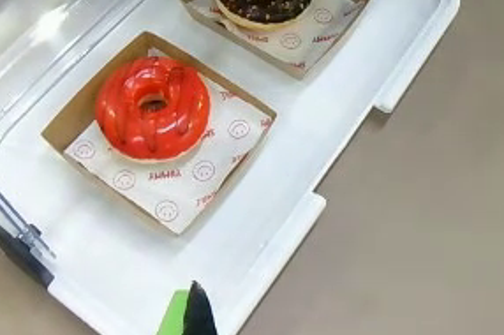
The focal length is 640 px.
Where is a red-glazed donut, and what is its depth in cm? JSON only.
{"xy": [152, 104], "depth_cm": 49.7}
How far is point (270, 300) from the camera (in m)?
0.462
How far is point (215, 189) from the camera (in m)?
0.493
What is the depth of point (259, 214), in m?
0.489
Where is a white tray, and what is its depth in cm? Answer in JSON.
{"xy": [117, 267], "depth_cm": 45.1}
